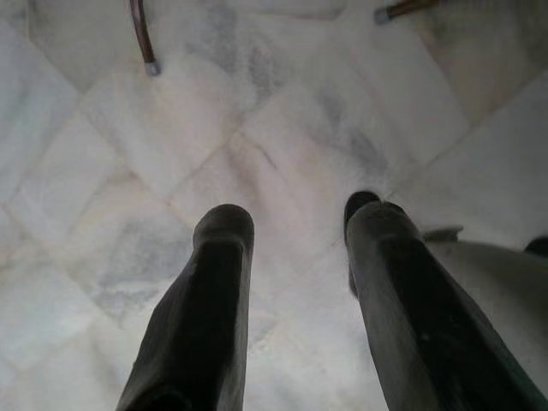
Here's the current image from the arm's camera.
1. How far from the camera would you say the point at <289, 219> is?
It's about 0.631 m away.
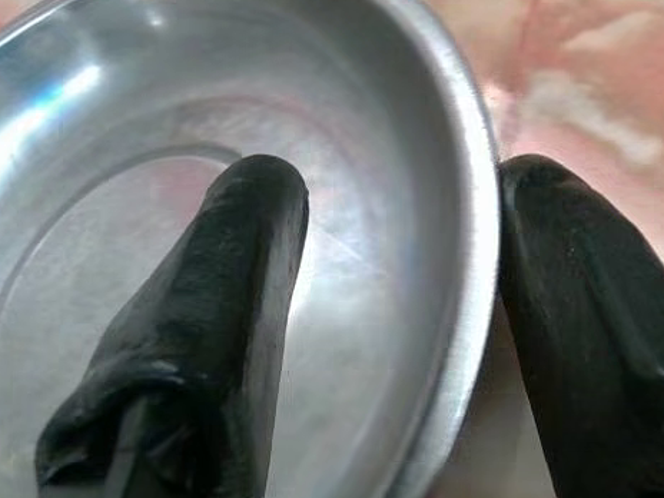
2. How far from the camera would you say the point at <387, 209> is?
It's about 0.126 m away.
